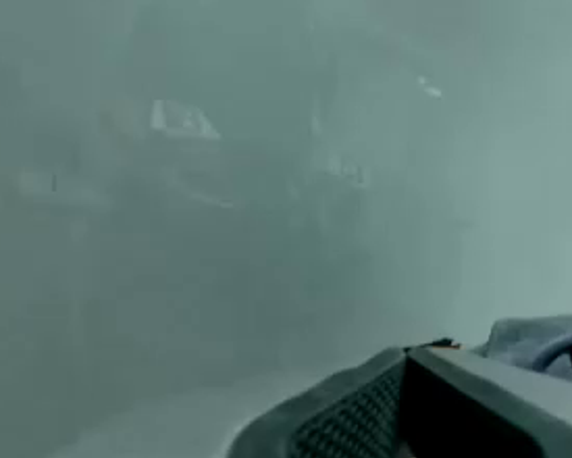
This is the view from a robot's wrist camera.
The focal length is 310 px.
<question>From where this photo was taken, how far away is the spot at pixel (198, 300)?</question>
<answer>0.22 m.</answer>
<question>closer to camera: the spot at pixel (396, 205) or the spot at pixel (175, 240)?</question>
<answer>The spot at pixel (175, 240).</answer>
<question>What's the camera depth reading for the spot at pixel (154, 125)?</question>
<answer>0.18 m.</answer>
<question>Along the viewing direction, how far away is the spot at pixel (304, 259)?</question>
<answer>0.23 m.</answer>
